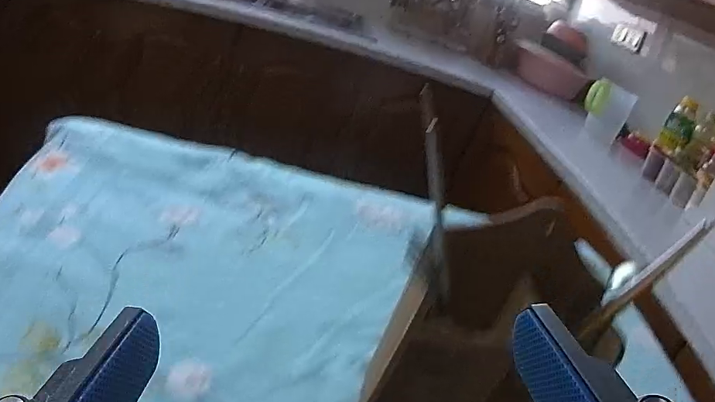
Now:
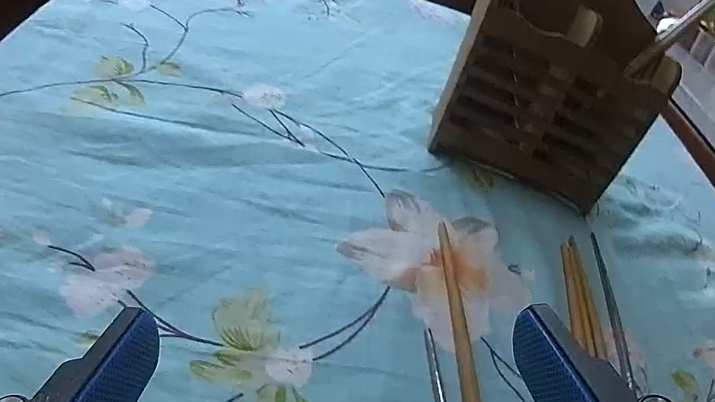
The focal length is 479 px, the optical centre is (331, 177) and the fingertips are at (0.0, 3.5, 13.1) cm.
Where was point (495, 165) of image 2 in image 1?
out of view
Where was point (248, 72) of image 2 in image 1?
[174, 341]
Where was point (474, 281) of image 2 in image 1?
out of view
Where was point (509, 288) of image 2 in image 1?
out of view
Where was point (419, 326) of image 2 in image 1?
out of view
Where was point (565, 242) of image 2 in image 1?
out of view
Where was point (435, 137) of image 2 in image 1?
out of view
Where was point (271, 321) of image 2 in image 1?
out of view
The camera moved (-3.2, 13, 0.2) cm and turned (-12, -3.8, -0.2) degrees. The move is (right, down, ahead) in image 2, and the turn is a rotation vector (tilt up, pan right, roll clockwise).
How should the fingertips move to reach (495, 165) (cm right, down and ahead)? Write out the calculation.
Match in image 1: out of view, so can't triangulate
Estimated depth ≈ 33.3 cm
Right of the camera ≈ 11.9 cm
Down from the camera ≈ -0.9 cm
Offset = (right, down, depth) - fingertips = (11.9, -0.9, 33.3) - (0.0, 3.5, 13.1) = (11.9, -4.4, 20.2) cm
Is that point where the fingertips would close? no
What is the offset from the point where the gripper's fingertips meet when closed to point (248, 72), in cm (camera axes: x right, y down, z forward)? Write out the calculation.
Match in image 1: (174, 341)
Lens distortion: too large to triangulate
Estimated depth ≈ 35.1 cm
Right of the camera ≈ -6.3 cm
Down from the camera ≈ -7.9 cm
Offset = (right, down, depth) - fingertips = (-6.3, -7.9, 35.1) - (0.0, 3.5, 13.1) = (-6.3, -11.4, 22.0) cm
Is that point where the fingertips would close? no
